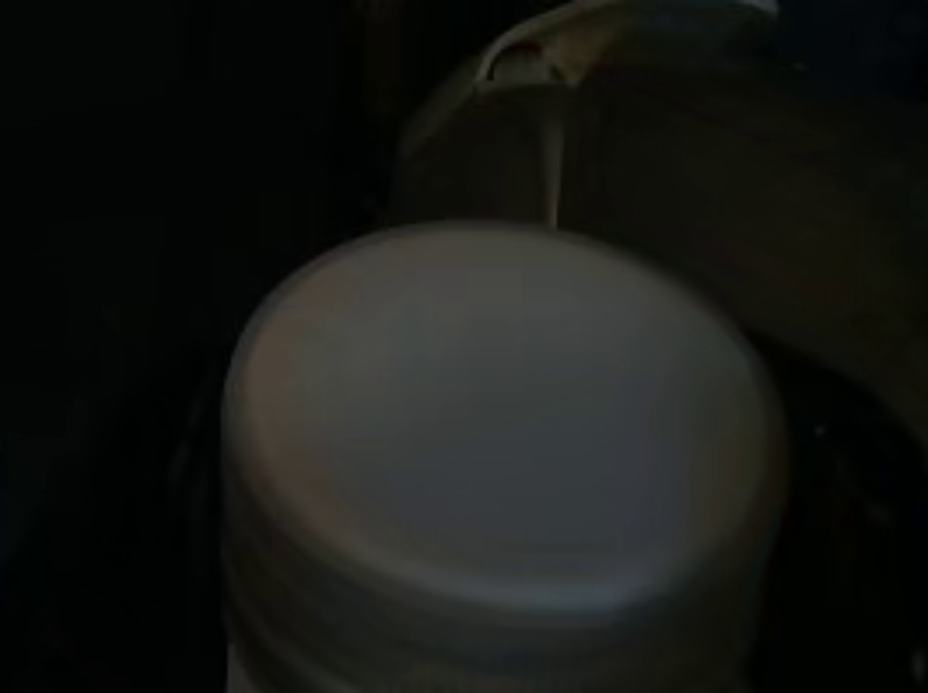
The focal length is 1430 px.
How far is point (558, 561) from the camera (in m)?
0.079
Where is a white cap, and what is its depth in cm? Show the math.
Pixel: (509, 449)
Opposite edges: (229, 514), (772, 514)
Span in pixels = 772 - 229 = 543 px
Physical span ≈ 3.2 cm
Distance from the camera = focal length · physical span / span in pixels = 1430 · 3.2 / 543 = 8.4 cm
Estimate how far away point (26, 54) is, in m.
0.528
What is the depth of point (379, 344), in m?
0.091
